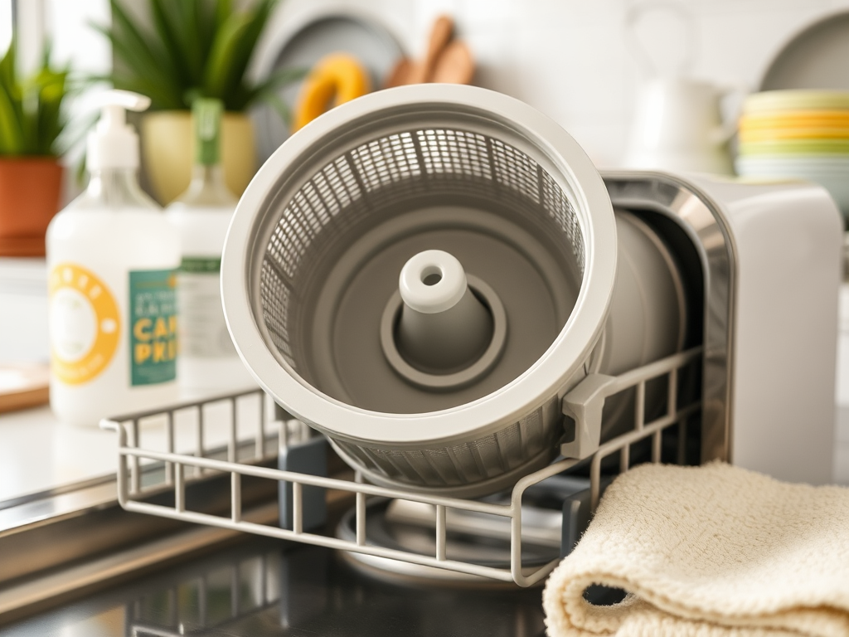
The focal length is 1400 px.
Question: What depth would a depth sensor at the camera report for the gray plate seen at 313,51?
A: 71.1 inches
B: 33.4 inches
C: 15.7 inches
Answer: A

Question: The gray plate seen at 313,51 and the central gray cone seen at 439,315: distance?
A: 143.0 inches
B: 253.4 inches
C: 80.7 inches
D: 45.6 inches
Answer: D

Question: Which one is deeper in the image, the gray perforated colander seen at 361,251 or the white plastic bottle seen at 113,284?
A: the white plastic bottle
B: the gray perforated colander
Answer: A

